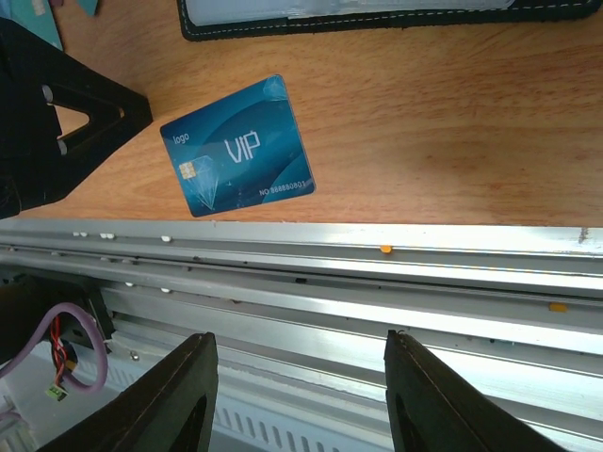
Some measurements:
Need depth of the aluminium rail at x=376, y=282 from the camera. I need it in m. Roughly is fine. approx. 0.19 meters
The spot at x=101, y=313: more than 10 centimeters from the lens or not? yes
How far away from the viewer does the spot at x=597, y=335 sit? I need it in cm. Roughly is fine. approx. 13 centimeters
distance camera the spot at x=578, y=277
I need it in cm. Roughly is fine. approx. 14 centimeters
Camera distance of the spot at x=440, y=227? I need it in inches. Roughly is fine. approx. 6 inches
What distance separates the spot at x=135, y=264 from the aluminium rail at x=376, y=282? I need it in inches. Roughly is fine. approx. 7 inches
